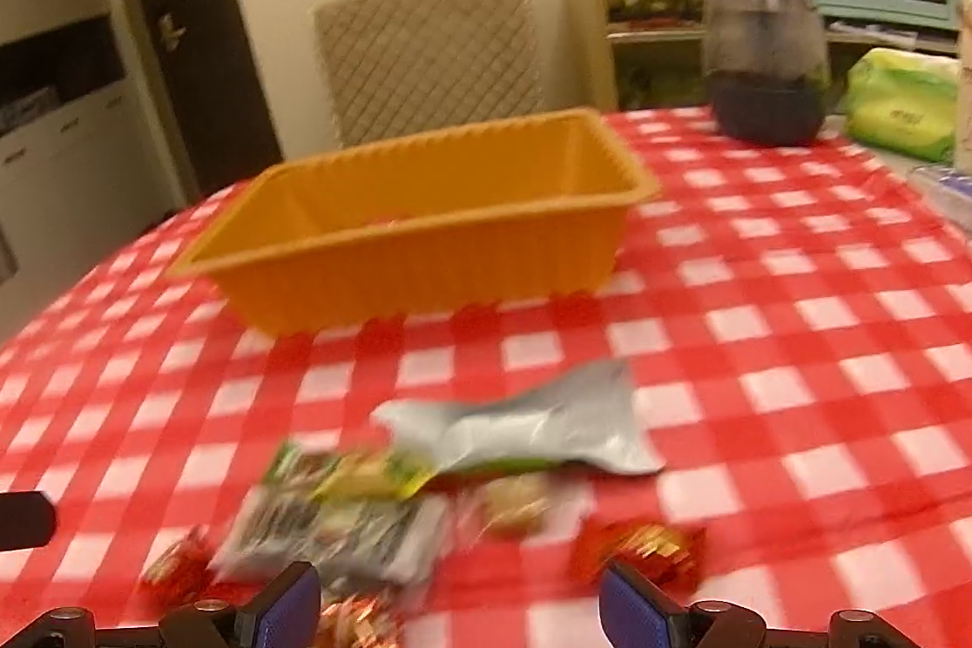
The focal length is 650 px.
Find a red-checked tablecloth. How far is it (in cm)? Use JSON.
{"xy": [854, 427], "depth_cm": 24.9}
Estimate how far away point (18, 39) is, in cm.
185.4
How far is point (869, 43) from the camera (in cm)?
89.6
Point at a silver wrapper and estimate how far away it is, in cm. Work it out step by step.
Position in the image: (532, 427)
Opposite edges: (372, 417), (637, 417)
Size in the image = 637 - 372 = 265 px
Real size ≈ 11.2 cm
Depth = focal length · real size / size in the image = 650 · 11.2 / 265 = 27.5 cm
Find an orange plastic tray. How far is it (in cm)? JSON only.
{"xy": [428, 253], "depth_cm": 34.3}
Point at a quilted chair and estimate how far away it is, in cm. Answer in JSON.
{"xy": [432, 52], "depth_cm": 113.6}
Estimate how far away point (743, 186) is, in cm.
46.1
